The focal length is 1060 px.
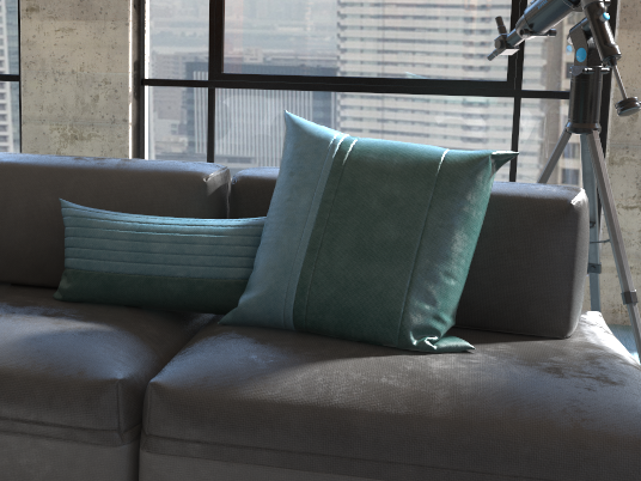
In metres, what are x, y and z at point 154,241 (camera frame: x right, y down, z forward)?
(-0.38, 0.00, 2.39)

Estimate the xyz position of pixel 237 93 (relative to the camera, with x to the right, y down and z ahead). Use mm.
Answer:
(-322, -568, 4089)

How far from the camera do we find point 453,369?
2058 mm

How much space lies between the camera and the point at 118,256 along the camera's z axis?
7.85 feet

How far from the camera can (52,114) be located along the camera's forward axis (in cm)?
416

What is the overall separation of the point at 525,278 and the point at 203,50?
210 centimetres

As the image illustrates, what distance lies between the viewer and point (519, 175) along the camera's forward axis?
397 centimetres

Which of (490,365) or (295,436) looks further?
(490,365)

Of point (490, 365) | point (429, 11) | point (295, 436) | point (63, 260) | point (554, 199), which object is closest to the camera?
point (295, 436)

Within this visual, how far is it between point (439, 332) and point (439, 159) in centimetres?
37

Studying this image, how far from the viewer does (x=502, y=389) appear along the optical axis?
1.99 metres

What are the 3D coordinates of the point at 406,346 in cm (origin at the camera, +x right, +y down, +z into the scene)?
(17, 21, 214)

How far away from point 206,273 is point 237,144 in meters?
1.82

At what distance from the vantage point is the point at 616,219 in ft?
10.4

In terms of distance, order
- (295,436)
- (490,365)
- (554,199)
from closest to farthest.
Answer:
(295,436)
(490,365)
(554,199)

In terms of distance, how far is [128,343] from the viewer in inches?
87.1

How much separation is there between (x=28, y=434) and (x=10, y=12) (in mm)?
2580

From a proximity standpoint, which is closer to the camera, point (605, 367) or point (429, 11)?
point (605, 367)

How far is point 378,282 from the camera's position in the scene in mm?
2163

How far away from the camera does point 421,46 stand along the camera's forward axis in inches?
155

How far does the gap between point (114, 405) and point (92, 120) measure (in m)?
2.29

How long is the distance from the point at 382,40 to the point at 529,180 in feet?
2.45

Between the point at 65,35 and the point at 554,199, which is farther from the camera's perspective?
the point at 65,35
